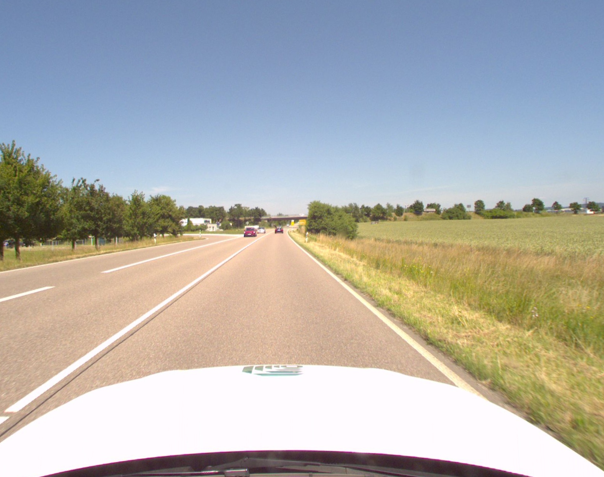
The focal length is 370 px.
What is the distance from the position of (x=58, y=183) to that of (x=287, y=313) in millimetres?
22911

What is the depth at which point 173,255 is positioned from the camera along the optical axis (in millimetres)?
20041

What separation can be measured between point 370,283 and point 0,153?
23.6m

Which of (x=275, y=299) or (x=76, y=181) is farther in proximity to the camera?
(x=76, y=181)

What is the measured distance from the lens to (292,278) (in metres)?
10.8

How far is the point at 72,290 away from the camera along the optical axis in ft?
28.9

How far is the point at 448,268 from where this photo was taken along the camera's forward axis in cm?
1030

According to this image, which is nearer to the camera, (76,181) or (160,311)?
(160,311)

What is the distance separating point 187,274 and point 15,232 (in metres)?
16.9

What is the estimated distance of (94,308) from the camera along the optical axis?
6794mm

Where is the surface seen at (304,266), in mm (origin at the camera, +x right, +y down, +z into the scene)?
(26, 1016, 14177)

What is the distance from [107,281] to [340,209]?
5051 centimetres

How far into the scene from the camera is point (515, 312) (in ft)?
23.2

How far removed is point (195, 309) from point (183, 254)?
14192 mm

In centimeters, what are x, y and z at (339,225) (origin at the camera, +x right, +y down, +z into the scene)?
(495, -186, 5309)

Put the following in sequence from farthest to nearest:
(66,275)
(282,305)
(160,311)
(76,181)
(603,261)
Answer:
1. (76,181)
2. (603,261)
3. (66,275)
4. (282,305)
5. (160,311)

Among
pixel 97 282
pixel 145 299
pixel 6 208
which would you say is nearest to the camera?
pixel 145 299

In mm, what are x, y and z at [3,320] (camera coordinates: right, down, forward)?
(-4998, 1357, 5826)

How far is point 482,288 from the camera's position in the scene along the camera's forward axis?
8.34m

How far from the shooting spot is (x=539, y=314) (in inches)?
258

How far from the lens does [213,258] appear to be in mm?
18205

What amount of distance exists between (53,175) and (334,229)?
36888 millimetres

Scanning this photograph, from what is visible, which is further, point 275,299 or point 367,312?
point 275,299
